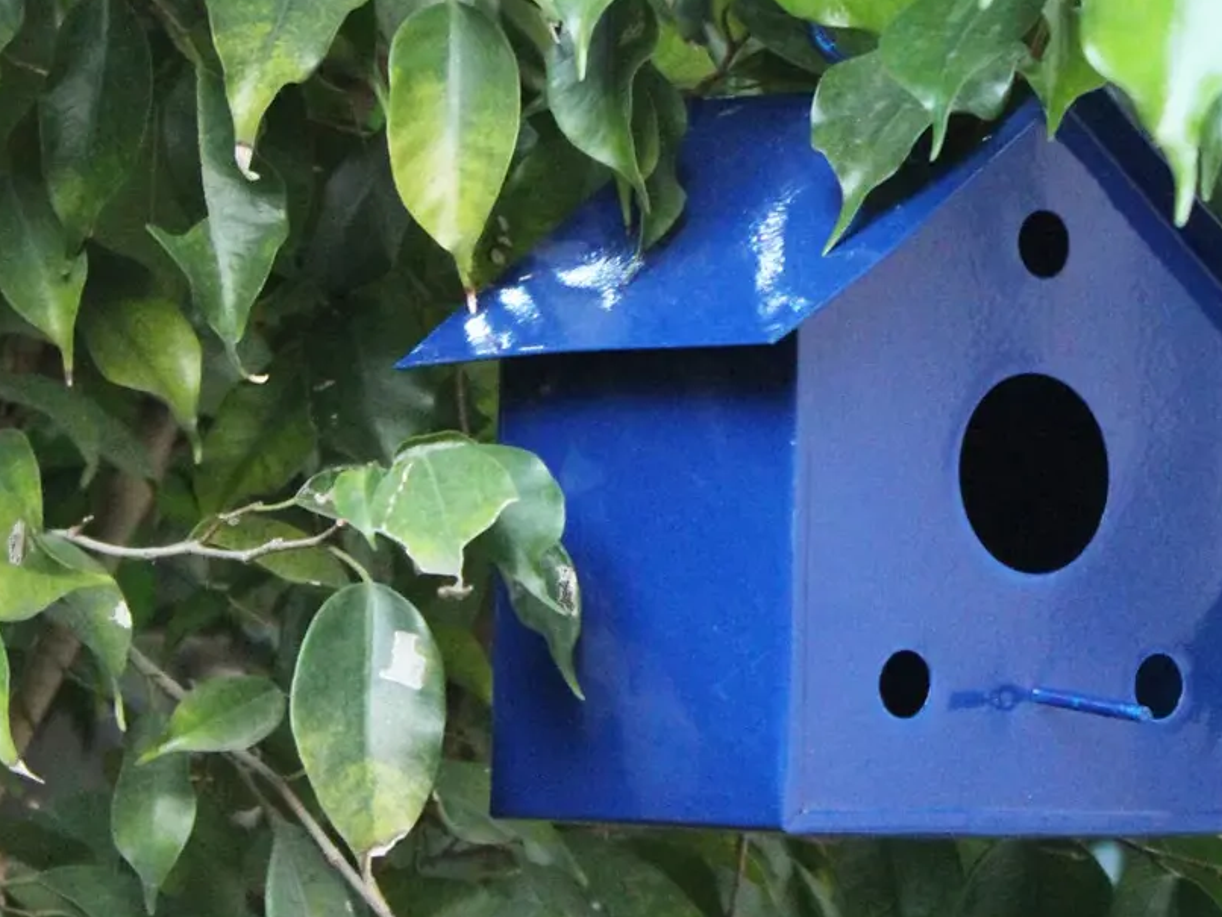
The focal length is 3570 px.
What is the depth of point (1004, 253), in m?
0.863
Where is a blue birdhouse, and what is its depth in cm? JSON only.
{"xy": [901, 496], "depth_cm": 83.8}
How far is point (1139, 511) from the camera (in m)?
0.884
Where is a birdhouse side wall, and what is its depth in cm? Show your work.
Pixel: (657, 591)
Edge pixels: (639, 820), (675, 350)
Size in the image = √((675 - 639)² + (820 - 350)²) = 471 px
Physical size ≈ 11.2 cm
Depth = focal length · physical size / size in the image = 3570 · 11.2 / 471 = 84.9 cm
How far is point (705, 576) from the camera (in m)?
0.839
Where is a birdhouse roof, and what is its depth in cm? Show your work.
Pixel: (787, 255)
Edge pixels: (402, 364), (1216, 225)
Size in the image = √((1216 - 402)² + (364 - 225)²) = 826 px
Physical size ≈ 19.9 cm
Depth = focal length · physical size / size in the image = 3570 · 19.9 / 826 = 86.0 cm
